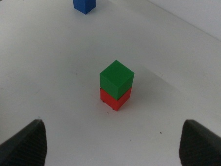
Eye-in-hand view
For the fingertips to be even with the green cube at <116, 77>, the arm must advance 0.298m.
